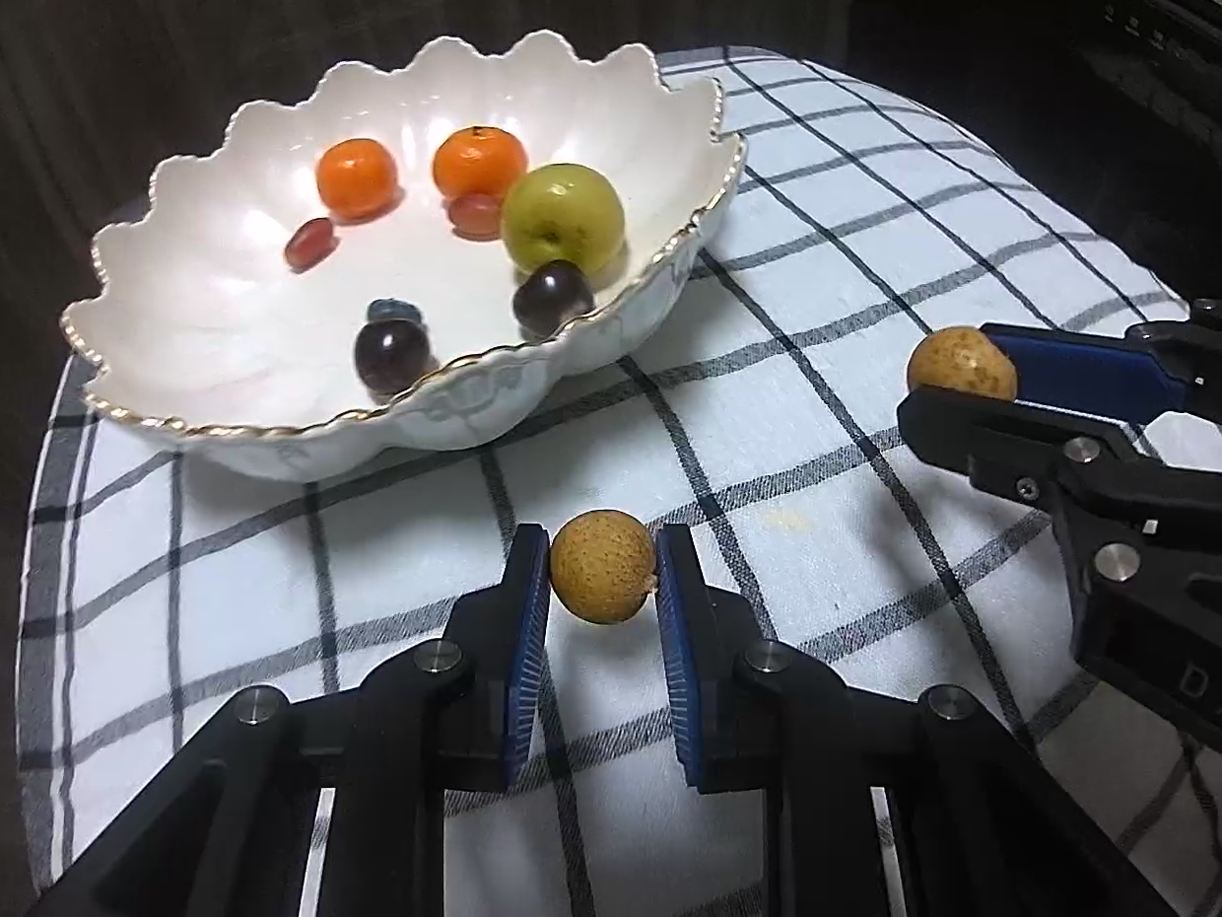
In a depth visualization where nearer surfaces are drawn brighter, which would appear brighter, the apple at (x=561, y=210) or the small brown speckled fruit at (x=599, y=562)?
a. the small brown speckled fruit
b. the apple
a. the small brown speckled fruit
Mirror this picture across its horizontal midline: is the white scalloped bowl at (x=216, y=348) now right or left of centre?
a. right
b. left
b. left
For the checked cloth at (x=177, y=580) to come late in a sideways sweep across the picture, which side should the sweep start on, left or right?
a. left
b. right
b. right
